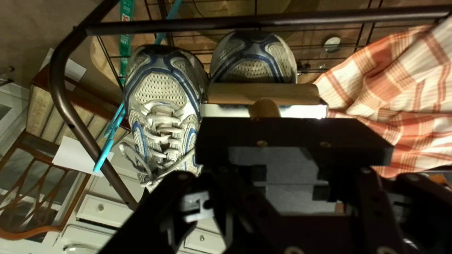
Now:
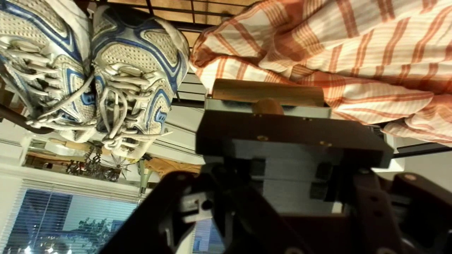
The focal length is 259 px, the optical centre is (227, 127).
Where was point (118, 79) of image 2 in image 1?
hidden
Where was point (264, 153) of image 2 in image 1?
moved
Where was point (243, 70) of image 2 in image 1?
hidden
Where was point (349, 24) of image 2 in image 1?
[438, 54]
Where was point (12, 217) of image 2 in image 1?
out of view
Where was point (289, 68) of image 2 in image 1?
[376, 111]
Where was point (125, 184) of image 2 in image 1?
out of view
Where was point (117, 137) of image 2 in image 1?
hidden
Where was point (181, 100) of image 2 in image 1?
hidden
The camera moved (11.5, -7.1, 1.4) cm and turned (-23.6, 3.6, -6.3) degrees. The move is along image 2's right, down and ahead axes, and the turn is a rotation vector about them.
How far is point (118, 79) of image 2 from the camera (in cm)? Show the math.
Same point in image 1: hidden, so can't triangulate
Depth ≈ 28.8 cm
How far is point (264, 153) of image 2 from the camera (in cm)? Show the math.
Same point in image 1: it moved, so can't triangulate
Depth ≈ 12.5 cm
